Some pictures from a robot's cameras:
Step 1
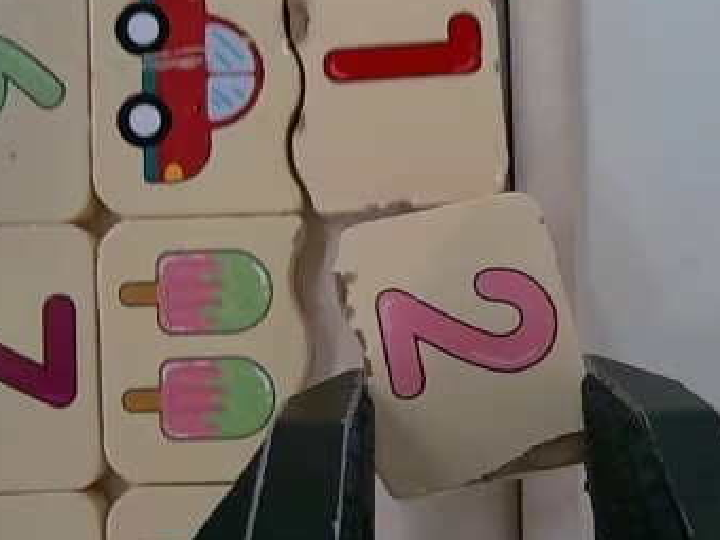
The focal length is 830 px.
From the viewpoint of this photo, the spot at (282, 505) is 0.070 meters away.
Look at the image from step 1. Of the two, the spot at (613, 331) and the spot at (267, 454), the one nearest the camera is the spot at (267, 454).
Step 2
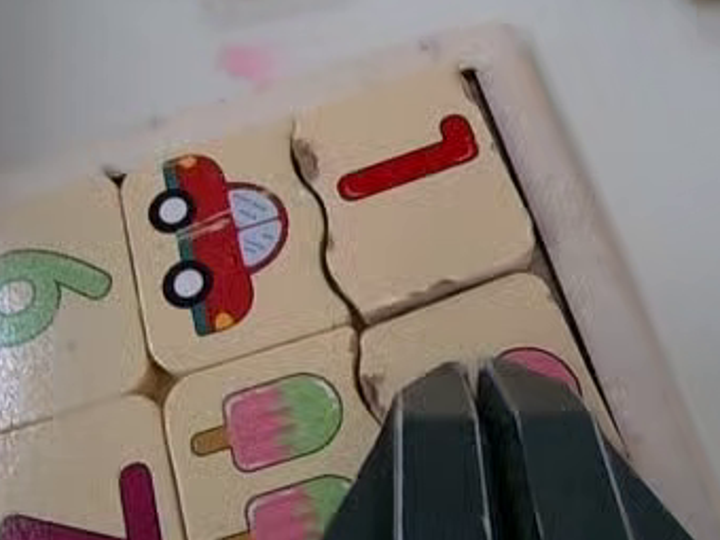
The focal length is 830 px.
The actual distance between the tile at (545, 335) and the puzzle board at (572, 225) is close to 0.017 meters.
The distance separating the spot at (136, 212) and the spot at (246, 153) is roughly 0.018 meters.
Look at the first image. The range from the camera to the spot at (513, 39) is 0.112 meters.
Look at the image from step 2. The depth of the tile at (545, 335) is 0.106 meters.
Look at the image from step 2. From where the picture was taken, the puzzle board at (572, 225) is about 0.113 meters away.
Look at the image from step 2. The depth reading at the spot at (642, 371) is 0.104 meters.
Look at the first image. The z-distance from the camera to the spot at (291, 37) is 0.112 meters.
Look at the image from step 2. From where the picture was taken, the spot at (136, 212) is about 0.124 meters away.
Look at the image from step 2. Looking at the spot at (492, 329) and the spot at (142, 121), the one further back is the spot at (142, 121).
